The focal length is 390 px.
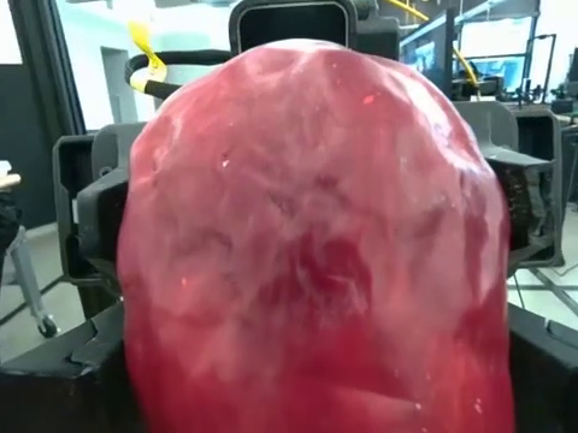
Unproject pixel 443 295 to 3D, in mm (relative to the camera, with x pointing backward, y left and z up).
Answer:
(-61, -24, -12)

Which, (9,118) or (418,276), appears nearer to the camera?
(418,276)

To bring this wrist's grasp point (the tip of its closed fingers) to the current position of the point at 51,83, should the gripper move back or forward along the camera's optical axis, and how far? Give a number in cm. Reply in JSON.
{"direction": "forward", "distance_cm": 29.5}

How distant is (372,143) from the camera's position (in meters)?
0.063

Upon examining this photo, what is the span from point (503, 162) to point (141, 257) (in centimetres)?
7.2

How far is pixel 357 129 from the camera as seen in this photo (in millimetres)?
64

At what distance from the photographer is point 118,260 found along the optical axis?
0.070 m

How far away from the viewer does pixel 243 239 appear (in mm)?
61

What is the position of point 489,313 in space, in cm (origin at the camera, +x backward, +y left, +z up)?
(-6.4, -3.2, -1.6)

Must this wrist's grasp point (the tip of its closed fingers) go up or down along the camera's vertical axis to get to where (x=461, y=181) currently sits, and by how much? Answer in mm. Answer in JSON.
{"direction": "up", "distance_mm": 25}

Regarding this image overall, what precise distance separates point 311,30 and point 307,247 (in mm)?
125

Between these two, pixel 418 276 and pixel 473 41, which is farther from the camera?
pixel 473 41

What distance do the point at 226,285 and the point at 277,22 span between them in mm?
128

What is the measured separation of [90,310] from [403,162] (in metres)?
0.531

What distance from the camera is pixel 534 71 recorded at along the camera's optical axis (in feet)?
14.544

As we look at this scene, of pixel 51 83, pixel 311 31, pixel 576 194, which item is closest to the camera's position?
pixel 311 31

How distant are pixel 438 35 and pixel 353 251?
932 mm

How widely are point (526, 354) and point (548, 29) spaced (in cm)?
541.7

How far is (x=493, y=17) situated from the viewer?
14.759ft

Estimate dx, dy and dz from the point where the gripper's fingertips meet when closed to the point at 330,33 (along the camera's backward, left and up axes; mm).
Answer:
(-49, -11, 93)

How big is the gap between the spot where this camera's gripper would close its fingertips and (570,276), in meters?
3.181

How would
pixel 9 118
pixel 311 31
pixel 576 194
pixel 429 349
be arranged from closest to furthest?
pixel 429 349
pixel 311 31
pixel 9 118
pixel 576 194

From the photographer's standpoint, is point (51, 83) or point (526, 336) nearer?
point (526, 336)

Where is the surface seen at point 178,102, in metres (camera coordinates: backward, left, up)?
(-0.074, 0.021, 0.022)

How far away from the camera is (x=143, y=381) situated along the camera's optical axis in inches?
2.55

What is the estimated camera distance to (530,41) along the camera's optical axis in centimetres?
434.0

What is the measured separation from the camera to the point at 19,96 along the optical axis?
131.01 inches
